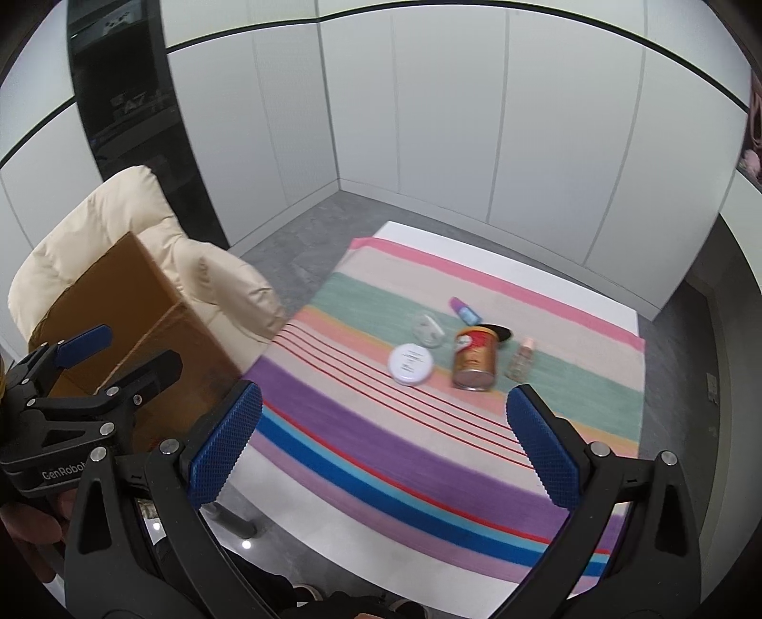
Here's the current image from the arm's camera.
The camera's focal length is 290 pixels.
Which is nearer to us in this shot, the cardboard box or the striped cloth? Answer in JSON.
=> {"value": "striped cloth"}
Measure the width of the white round lid at column 411, row 364 from the image. Report lengths in inches. Answer in JSON.
=> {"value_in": 2.2}
Estimate depth: the white round lid at column 411, row 364. Report lengths in inches. Answer in JSON.
=> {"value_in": 14.2}
